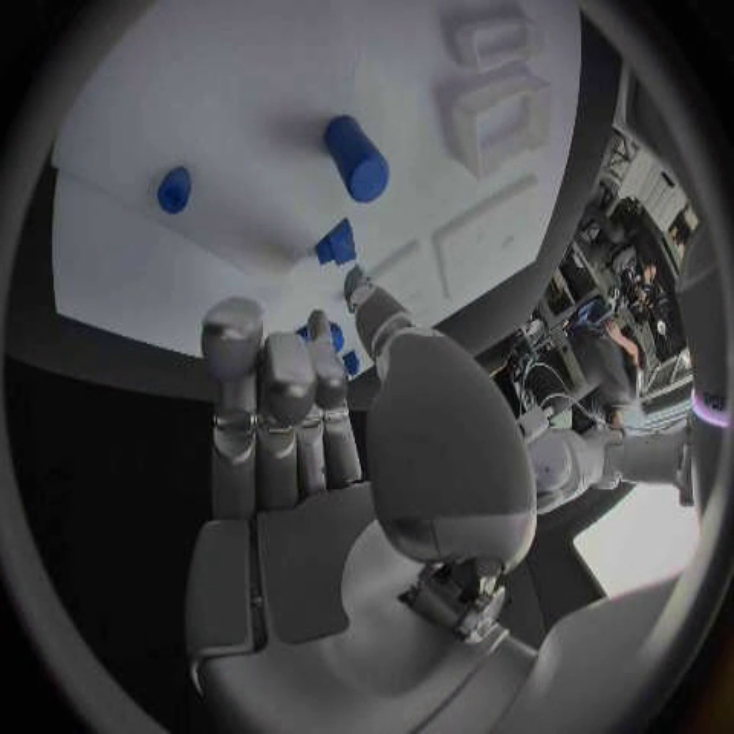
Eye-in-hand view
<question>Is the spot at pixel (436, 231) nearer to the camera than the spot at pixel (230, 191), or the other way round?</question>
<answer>The spot at pixel (230, 191).</answer>
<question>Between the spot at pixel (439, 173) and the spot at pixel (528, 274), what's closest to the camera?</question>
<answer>The spot at pixel (439, 173).</answer>
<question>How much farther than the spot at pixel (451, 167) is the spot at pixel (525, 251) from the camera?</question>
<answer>3.7 inches.</answer>
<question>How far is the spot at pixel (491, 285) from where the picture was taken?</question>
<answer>9.5 inches.</answer>
